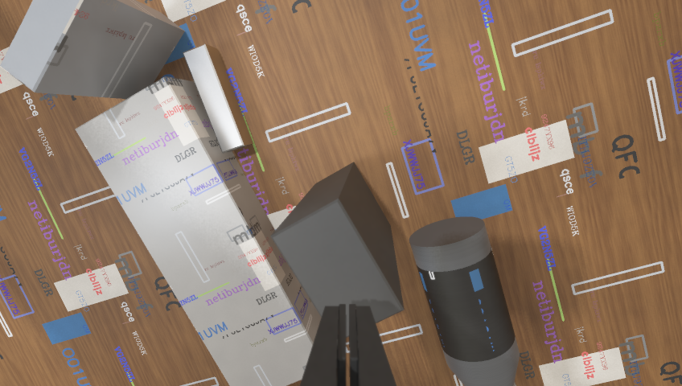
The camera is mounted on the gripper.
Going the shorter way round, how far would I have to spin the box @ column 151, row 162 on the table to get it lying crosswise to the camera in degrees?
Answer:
Approx. 63°
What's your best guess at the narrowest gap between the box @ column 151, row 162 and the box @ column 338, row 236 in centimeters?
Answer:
Approx. 3.9 cm
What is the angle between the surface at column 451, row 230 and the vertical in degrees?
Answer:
Approx. 0°
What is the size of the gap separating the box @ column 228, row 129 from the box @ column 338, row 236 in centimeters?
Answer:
Approx. 4.7 cm
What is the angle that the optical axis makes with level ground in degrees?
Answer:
Approx. 78°
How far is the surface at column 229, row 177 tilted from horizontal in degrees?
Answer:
Approx. 90°
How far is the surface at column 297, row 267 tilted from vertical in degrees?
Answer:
Approx. 89°
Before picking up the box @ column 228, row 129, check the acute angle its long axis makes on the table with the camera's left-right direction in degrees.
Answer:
Approx. 71°
